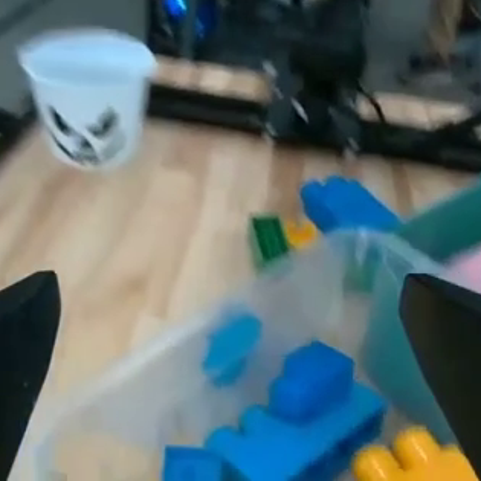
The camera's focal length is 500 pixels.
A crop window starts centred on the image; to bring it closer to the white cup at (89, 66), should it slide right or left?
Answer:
Left
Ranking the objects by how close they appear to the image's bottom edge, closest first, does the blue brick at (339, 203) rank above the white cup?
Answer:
Yes
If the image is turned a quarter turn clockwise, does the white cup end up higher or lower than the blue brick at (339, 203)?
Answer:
Higher
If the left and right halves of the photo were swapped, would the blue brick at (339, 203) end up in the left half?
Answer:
Yes
